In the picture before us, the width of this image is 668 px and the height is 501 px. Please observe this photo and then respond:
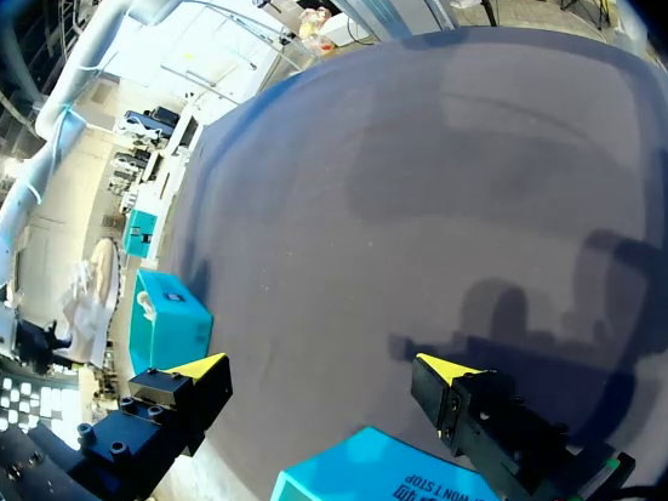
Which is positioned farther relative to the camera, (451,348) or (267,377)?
(267,377)

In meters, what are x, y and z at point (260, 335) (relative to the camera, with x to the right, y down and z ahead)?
(-0.125, 0.144, 0.406)

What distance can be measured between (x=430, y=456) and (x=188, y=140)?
14.962 feet

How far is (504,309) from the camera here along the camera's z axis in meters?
0.205

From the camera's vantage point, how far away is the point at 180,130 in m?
3.085

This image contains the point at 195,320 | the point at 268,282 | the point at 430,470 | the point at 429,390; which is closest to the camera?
the point at 429,390

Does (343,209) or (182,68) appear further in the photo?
(182,68)

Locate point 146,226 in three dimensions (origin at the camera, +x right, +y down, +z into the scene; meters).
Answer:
(-1.163, -0.166, 1.277)

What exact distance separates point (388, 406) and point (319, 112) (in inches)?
19.70

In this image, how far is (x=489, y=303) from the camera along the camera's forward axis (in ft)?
0.710

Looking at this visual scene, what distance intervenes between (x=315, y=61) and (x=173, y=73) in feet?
4.373

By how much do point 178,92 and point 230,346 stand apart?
4.759m

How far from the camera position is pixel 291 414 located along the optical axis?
1.070 ft

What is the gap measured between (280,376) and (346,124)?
0.424 m

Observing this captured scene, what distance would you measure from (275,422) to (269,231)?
0.334m

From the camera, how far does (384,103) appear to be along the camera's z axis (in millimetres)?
356

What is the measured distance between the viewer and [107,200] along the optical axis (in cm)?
492.7

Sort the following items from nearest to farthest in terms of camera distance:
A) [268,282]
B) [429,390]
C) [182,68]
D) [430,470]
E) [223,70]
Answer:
[429,390] < [430,470] < [268,282] < [182,68] < [223,70]

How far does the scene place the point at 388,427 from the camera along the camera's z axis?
24.0 cm

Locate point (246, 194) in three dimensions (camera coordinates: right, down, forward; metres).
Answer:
(-0.192, -0.125, 0.537)

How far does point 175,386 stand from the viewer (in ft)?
0.195

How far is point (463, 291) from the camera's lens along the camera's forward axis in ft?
0.775

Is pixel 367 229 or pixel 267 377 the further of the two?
pixel 267 377
